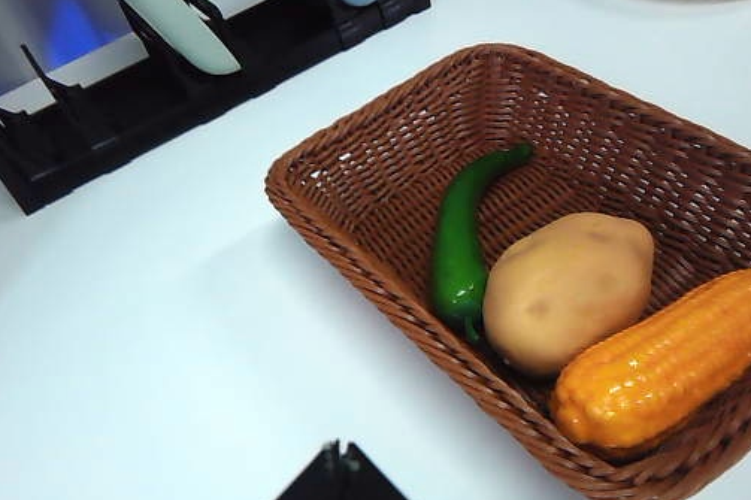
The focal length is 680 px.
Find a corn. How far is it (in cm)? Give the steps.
Pixel: (677, 361)
Endpoints: (652, 315), (702, 405)
Apparent size = √((702 − 652)² + (405 − 315)²) = 103 px
True size ≈ 4.3 cm
Distance = focal length × true size / apparent size = 680 × 4.3 / 103 = 28.4 cm
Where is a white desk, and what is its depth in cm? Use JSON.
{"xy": [123, 358], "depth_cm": 43.2}
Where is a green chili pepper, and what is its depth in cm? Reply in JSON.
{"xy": [463, 239], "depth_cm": 37.2}
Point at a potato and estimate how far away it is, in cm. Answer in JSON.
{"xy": [568, 287], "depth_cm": 30.1}
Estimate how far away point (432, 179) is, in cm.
45.5
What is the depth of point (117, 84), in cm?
61.8
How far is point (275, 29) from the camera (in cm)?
62.8
